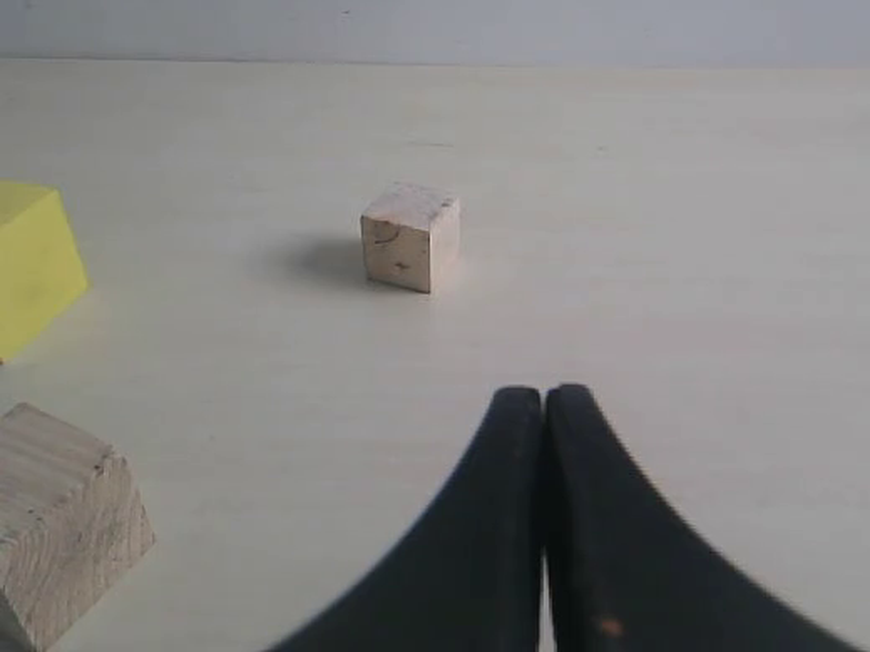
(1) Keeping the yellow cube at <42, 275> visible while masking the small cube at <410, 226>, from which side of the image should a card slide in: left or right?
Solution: right
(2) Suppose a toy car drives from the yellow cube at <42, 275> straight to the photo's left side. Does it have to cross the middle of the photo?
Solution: no
